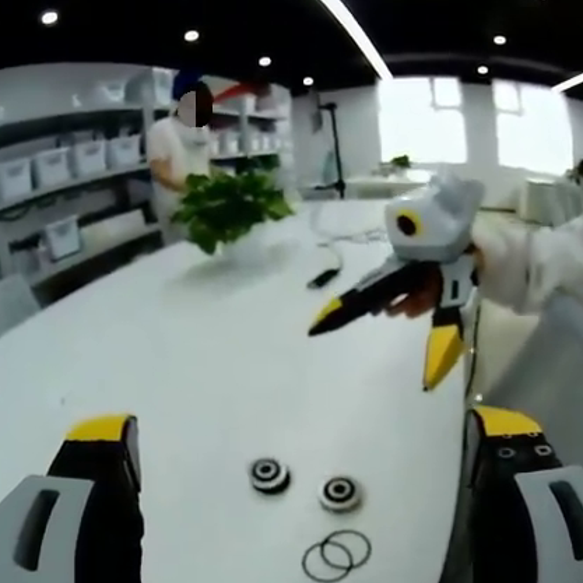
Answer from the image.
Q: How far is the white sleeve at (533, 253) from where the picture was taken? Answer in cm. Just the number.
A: 26.2
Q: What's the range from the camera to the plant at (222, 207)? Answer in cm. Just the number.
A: 77.8
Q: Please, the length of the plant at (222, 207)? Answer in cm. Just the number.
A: 28.0
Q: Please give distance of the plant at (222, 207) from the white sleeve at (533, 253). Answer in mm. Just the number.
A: 719
